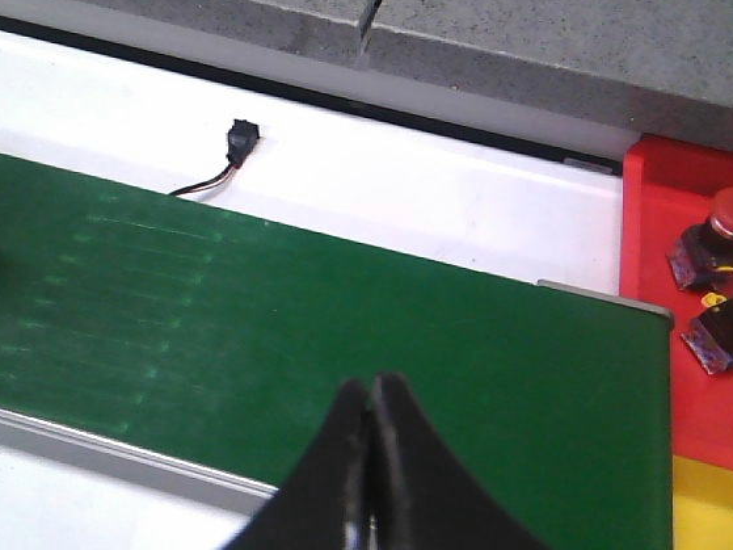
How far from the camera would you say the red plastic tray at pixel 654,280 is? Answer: 45.0 centimeters.
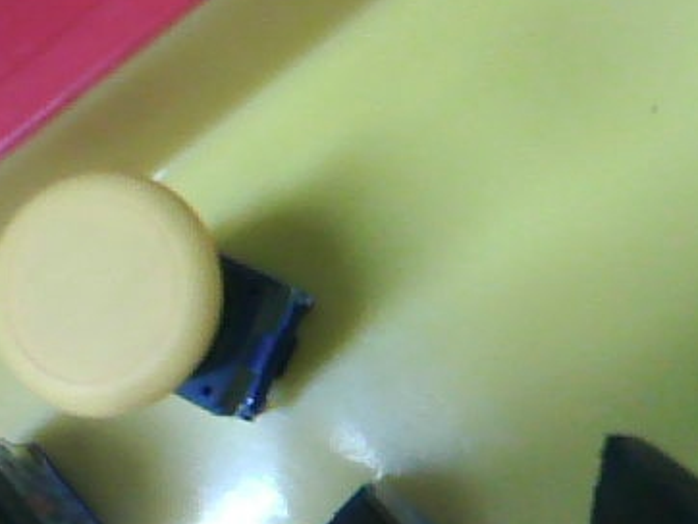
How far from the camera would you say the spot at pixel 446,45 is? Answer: 21.9 centimeters.
